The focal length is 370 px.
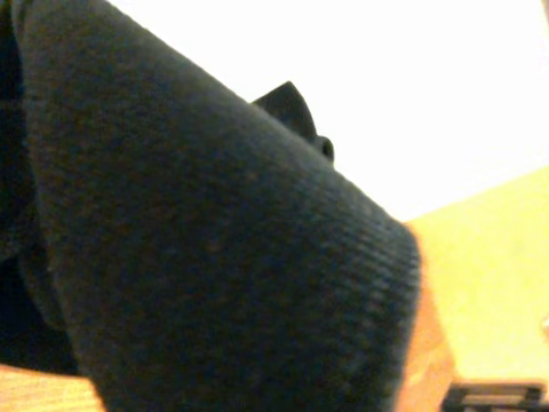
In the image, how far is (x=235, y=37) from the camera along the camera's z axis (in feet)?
1.531

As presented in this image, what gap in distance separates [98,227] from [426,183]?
777 millimetres

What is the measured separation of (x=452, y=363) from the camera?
83.3 cm

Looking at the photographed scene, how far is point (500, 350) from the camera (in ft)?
2.569

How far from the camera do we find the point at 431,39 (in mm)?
516

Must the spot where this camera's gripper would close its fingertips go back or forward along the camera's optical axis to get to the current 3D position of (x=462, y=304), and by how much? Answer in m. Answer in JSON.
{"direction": "forward", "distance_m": 0.746}

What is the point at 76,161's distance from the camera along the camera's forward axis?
0.190ft

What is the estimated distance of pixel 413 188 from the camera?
76.4cm

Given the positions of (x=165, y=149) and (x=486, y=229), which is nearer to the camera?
(x=165, y=149)

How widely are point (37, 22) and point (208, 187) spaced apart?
0.049 meters

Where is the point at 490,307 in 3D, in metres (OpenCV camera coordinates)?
(0.453, 0.214, 0.812)

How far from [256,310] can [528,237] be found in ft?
3.016

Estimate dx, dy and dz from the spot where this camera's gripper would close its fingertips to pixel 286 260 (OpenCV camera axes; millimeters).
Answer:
(9, -26, -44)

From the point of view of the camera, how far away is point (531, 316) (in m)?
0.767

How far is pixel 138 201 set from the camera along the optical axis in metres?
0.054

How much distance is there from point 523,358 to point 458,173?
385 millimetres

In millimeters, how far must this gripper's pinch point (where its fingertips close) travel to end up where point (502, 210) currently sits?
890

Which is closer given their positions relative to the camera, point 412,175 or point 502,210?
point 412,175

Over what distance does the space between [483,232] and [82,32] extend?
0.925m

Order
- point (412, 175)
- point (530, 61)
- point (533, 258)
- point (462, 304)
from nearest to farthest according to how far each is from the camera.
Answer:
1. point (530, 61)
2. point (412, 175)
3. point (533, 258)
4. point (462, 304)

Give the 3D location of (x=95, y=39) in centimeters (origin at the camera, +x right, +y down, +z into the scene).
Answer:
(-3.1, -2.9, 6.2)

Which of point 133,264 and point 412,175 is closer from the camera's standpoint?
point 133,264

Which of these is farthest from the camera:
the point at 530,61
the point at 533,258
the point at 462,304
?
the point at 462,304

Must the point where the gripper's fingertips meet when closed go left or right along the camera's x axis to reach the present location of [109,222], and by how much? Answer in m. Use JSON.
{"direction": "left", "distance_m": 0.017}

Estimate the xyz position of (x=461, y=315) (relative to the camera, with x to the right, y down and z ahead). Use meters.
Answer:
(0.408, 0.239, 0.839)

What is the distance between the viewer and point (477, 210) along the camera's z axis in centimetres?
85.5

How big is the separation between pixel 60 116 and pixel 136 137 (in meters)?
0.016
